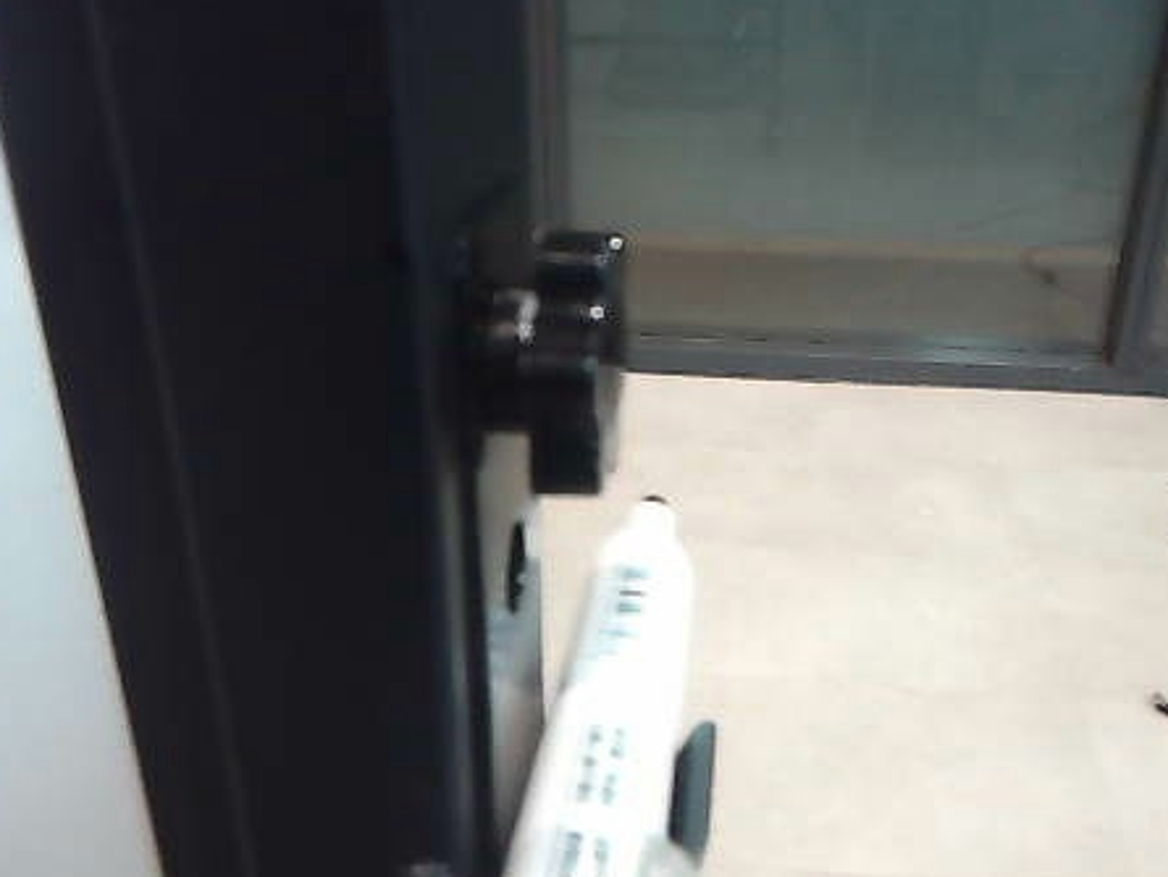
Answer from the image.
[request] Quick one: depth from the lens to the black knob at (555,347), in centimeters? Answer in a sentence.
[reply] That's 9.4 cm.
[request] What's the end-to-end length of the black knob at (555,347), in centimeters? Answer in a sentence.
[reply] That's around 2.2 cm.
